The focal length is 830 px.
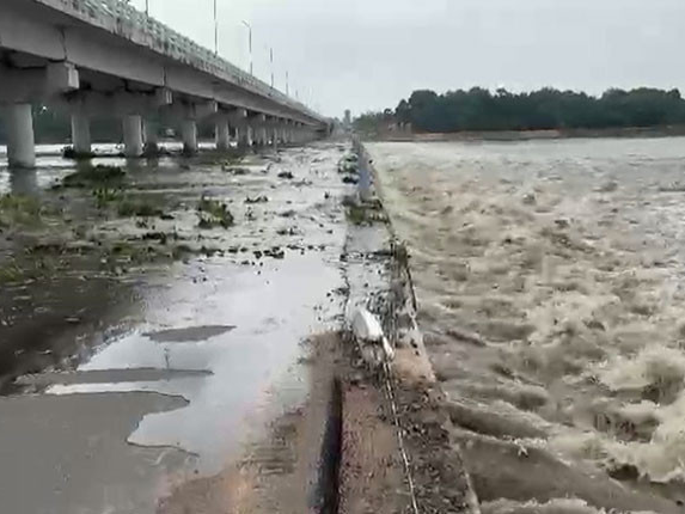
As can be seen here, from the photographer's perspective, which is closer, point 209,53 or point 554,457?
point 554,457

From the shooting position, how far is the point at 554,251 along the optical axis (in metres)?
12.8

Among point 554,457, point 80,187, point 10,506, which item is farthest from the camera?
point 80,187

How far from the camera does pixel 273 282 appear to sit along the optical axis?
28.6 feet

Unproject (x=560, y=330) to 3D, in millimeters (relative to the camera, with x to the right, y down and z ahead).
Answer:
(2048, 692, 7788)

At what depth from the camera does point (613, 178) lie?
30.9 m

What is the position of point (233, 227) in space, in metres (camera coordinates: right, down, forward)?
(-1.78, -0.48, 13.54)

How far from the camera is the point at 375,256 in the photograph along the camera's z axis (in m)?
10.00

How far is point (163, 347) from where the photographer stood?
248 inches

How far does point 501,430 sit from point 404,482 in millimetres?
1814

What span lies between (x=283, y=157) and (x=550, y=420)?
42605 millimetres

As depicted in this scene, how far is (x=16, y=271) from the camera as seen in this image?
943cm

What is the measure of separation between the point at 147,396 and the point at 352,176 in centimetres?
1974

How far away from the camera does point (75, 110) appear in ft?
161

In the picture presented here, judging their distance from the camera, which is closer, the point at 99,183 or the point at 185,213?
the point at 185,213

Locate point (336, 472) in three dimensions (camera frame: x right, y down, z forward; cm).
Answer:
(-3, 101, 389)

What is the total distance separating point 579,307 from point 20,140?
32.0 meters

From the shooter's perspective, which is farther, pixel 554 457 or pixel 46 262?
pixel 46 262

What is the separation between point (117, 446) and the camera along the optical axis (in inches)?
172

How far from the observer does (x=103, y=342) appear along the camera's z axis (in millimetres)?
6458

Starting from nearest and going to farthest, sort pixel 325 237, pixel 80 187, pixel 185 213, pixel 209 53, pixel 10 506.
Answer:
pixel 10 506 < pixel 325 237 < pixel 185 213 < pixel 80 187 < pixel 209 53

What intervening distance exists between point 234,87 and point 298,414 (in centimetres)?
5270

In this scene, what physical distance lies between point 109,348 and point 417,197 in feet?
54.0
